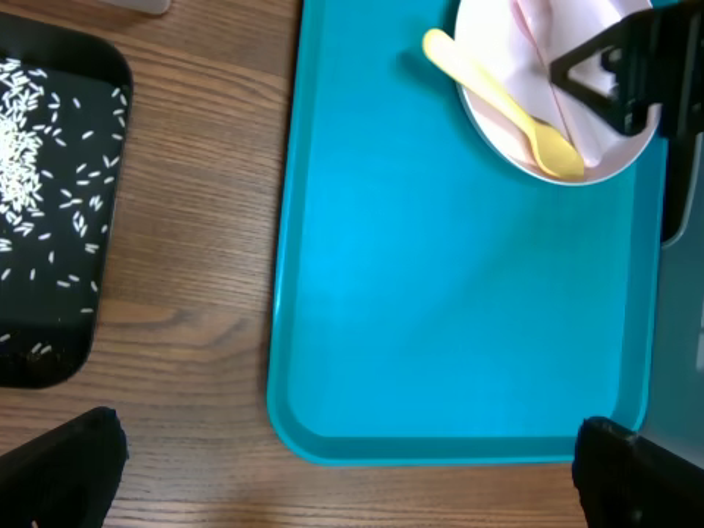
How distant is the black tray near <34, 310> from the gripper fingertips? In cm, please. -> 25.5
so is the yellow spoon near <556, 154> left of the tool tip or what
Answer yes or no. -> No.
Along the approach direction, how far is the yellow spoon near <556, 154> past the fingertips? In cm, please. -> 28.6
